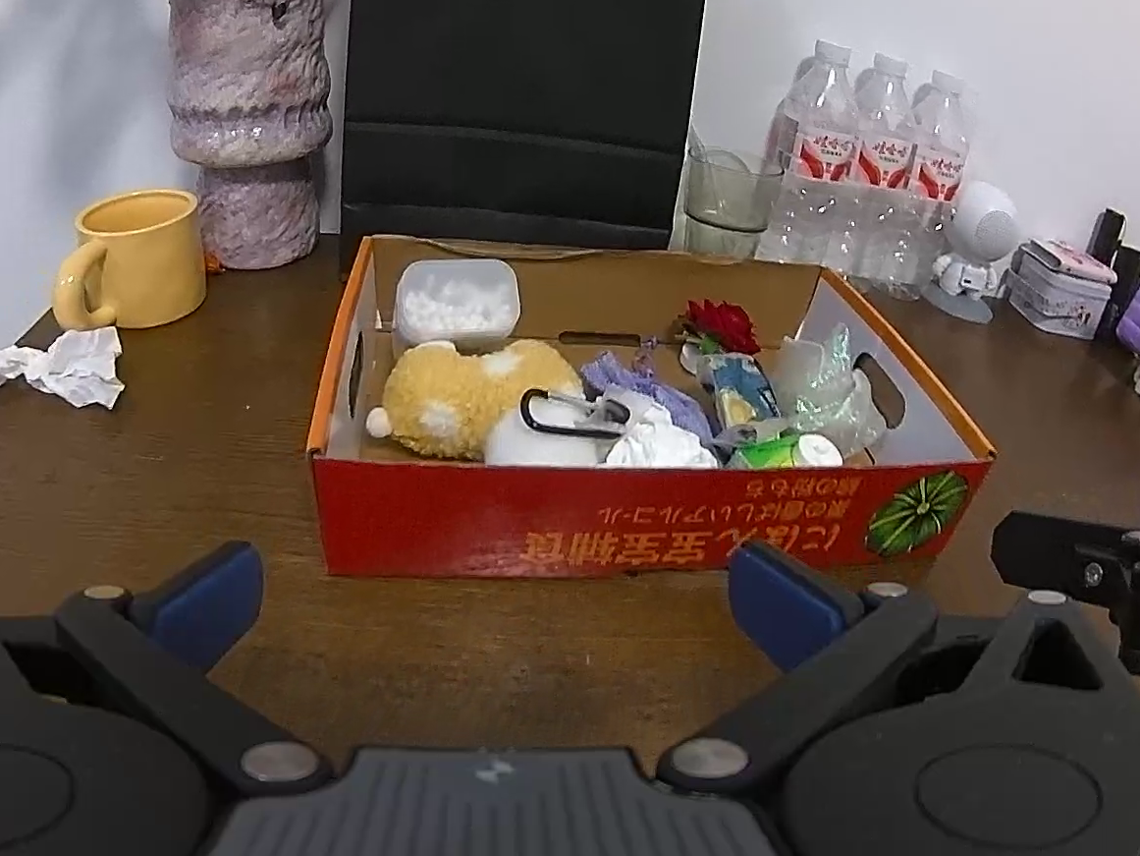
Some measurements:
With zero at the image's left edge, would a horizontal ruler reading at the crumpled tissue exceed one at the yellow plush? Answer: no
Which direction, right or left, must x grow across the image so that the yellow plush gets a larger x than the crumpled tissue? Answer: right
Taking image rows numbered from the top, is the row of the yellow mug minus the row of the carabiner negative or positive? Answer: negative
Rejecting the object shown higher in the frame, which of the carabiner or the yellow mug would be chosen? Answer: the carabiner
If you're looking at the carabiner in the image and want to look at the yellow mug next, which way do you shift your gaze, right or left? Answer: left
Should a centred tool travel towards or away from the right side of the frame to grab the yellow mug? Answer: away from
